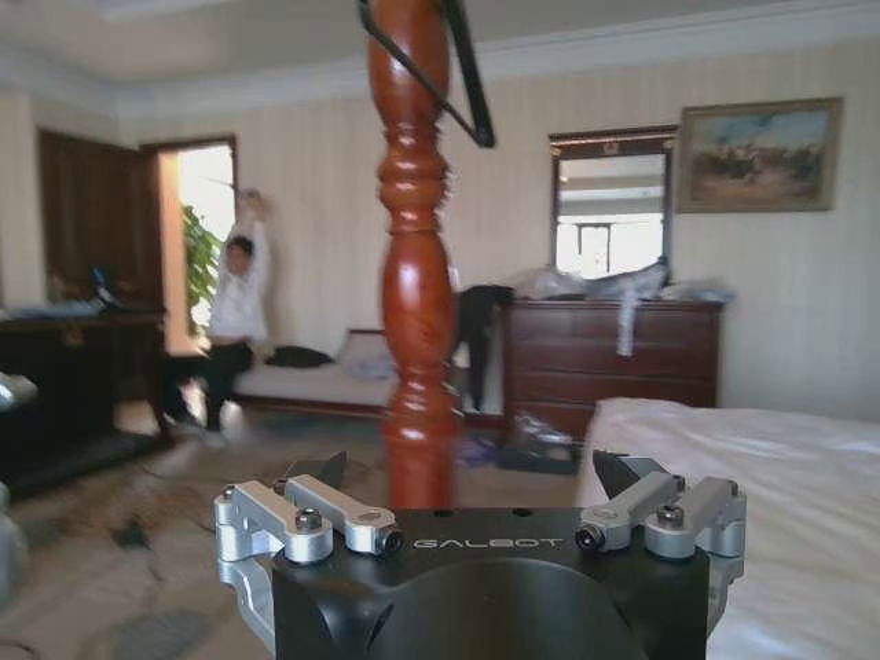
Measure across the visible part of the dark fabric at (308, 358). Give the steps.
True size ≈ 41.6 cm
Edge pixels: (273, 354), (332, 361)
Apparent size = √((332 − 273)² + (361 − 354)²) = 59 px
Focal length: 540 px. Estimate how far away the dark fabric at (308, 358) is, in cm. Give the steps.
Distance = focal length × true size ÷ apparent size = 540 × 41.6 ÷ 59 = 380.7 cm
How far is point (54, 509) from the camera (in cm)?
229.7
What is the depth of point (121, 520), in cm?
220.4
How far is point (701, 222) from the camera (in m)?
3.228
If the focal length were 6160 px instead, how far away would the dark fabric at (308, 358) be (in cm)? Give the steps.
Distance = focal length × true size ÷ apparent size = 6160 × 41.6 ÷ 59 = 4343.3 cm
